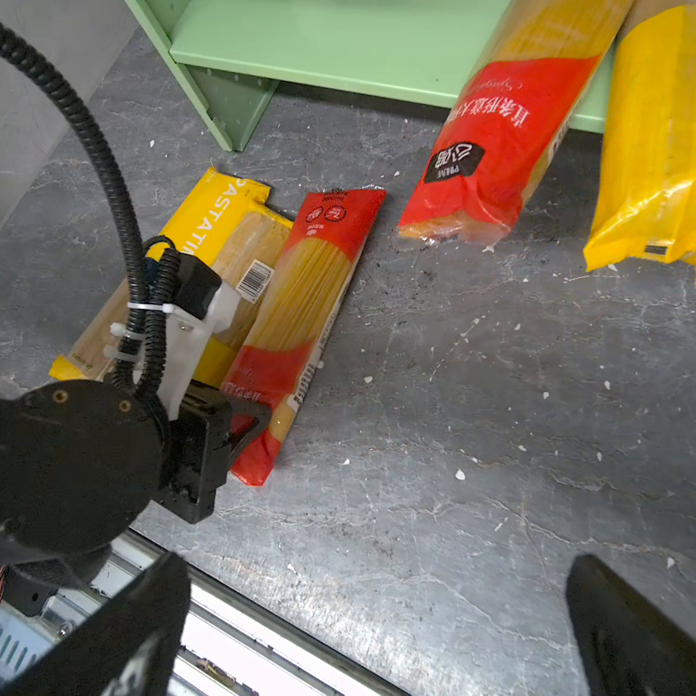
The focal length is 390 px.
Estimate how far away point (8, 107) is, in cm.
52.3
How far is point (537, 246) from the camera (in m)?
0.374
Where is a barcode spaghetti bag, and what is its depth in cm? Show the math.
Location: (503, 131)
Endpoints: (463, 90), (560, 140)
Size in pixels = √((560 − 463)² + (140 − 90)²) = 109 px
Real size ≈ 6.7 cm
Depth = focal length × real size / size in pixels = 390 × 6.7 / 109 = 24.0 cm
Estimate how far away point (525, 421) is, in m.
0.328
